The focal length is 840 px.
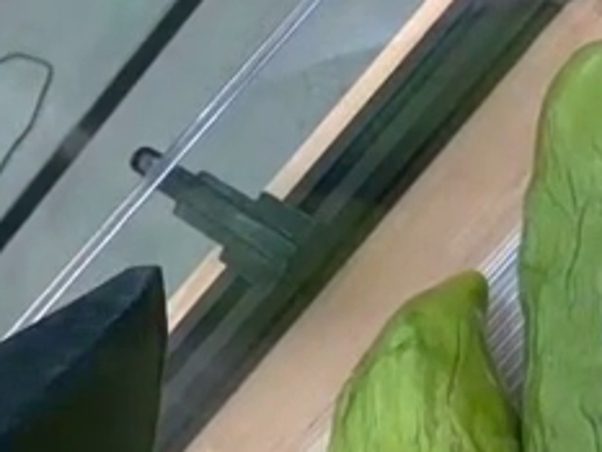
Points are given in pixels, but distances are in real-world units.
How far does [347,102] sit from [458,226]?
0.179ft

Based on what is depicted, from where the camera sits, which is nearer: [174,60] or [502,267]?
[502,267]

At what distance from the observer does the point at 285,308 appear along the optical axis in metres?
0.262

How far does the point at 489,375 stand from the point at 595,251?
0.039 meters

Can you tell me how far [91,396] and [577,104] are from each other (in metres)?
0.154

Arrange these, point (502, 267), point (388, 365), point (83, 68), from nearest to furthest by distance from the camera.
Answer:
point (388, 365)
point (502, 267)
point (83, 68)

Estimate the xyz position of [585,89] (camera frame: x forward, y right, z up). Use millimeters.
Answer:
(200, 69, 33)

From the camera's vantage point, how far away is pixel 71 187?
5.748 feet

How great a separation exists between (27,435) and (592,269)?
142mm

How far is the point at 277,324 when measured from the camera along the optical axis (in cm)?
26.3

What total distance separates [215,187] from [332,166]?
0.128 feet

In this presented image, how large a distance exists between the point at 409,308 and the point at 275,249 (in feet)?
0.191

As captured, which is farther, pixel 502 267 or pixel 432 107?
pixel 432 107

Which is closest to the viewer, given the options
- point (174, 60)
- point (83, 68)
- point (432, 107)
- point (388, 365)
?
point (388, 365)

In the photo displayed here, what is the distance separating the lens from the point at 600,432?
169 mm

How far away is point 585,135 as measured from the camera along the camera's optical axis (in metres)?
0.195

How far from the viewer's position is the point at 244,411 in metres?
0.264

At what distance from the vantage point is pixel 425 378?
0.195 m

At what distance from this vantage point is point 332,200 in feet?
0.856

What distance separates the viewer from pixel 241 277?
26.1 centimetres

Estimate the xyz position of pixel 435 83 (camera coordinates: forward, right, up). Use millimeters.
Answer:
(259, 42, 45)

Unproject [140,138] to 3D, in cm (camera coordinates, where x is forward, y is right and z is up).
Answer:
(169.5, -32.5, 18.0)
